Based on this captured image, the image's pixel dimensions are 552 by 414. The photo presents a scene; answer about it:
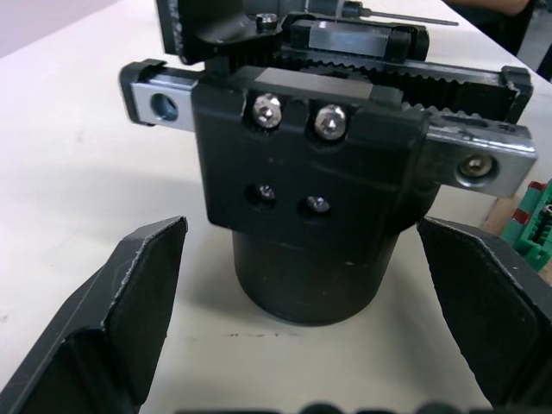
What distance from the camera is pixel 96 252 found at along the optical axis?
0.110 meters

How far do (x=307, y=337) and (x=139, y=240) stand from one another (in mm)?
52

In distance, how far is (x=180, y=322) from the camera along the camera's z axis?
0.308 ft

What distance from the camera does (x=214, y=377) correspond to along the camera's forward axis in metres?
0.084

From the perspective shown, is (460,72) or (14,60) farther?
(14,60)

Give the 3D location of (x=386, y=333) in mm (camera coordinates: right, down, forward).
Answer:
(30, 36, 95)

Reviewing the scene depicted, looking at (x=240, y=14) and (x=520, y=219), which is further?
(x=520, y=219)

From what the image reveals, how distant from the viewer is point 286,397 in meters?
0.082

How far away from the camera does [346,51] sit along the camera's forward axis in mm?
82

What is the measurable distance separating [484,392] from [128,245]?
0.079 metres

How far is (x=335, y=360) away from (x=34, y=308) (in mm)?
84

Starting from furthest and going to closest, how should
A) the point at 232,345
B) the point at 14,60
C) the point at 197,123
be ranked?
1. the point at 14,60
2. the point at 232,345
3. the point at 197,123

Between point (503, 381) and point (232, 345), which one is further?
point (232, 345)

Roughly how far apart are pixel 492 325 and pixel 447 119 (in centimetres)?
4.1

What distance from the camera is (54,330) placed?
5.6 centimetres

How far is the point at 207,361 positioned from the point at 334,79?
73 millimetres

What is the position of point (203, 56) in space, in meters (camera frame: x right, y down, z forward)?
(-0.015, -0.030, 0.071)

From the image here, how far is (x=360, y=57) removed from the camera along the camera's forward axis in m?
0.081

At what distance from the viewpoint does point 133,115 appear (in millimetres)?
74

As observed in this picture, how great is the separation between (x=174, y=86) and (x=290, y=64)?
1.11 inches

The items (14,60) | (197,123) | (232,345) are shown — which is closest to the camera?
(197,123)

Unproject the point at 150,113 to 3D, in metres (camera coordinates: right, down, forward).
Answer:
(-0.027, -0.019, 0.072)

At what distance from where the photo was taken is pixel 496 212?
0.416 feet
